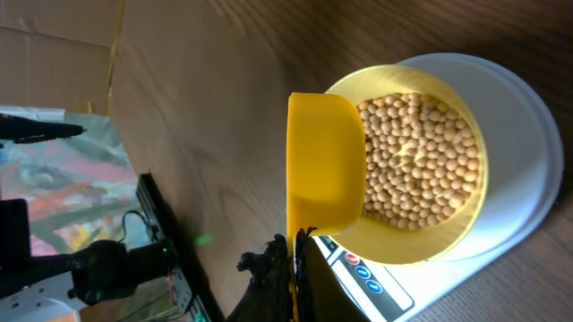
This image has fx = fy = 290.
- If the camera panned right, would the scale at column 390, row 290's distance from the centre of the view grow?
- No
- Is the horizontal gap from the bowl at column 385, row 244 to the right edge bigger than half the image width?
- No
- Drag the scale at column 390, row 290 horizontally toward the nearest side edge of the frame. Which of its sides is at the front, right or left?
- Right
